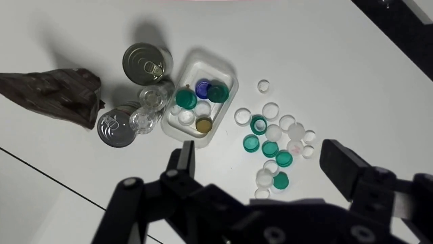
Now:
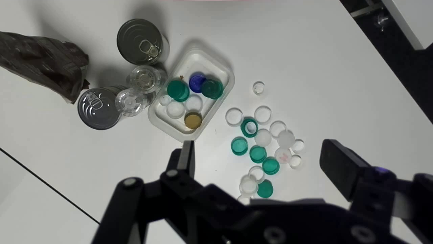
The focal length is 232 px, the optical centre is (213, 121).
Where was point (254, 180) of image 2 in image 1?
[269, 174]
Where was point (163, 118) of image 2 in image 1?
[176, 126]
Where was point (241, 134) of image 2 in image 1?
[251, 132]
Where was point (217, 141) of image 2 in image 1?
[229, 141]
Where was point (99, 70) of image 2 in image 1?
[112, 89]
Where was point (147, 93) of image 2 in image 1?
[157, 111]
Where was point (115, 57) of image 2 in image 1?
[124, 76]
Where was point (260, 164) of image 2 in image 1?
[273, 158]
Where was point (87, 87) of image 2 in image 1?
[103, 107]
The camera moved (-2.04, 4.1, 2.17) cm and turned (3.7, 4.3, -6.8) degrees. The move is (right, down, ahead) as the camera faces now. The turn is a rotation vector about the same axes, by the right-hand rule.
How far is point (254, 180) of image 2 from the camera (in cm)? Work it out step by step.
Same point in image 1: (269, 174)
Lens distortion: small
Without the rotation = (269, 174) rotated by (-3.7, -4.3, 6.8) degrees = (244, 194)
Parallax in y = 194 − 180 = 14 px
Pixels from centre = 194 − 121 = 73 px
Depth = (focal length × move down − pixels from centre × move ahead) ÷ parallax = (232 × 4.1 − 73 × 2.17) ÷ 14 = (951.2 − 158.41) ÷ 14 = 792.79 ÷ 14 = 56.6 cm
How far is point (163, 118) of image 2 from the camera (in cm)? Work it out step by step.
Same point in image 1: (176, 126)
Lens distortion: small
Without the rotation = (176, 126) rotated by (-3.7, -4.3, 6.8) degrees = (157, 136)
Parallax in y = 136 − 118 = 18 px
Pixels from centre = 136 − 121 = 15 px
Depth = (focal length × move down − pixels from centre × move ahead) ÷ parallax = (232 × 4.1 − 15 × 2.17) ÷ 18 = (951.2 − 32.55) ÷ 18 = 918.65 ÷ 18 = 51.0 cm
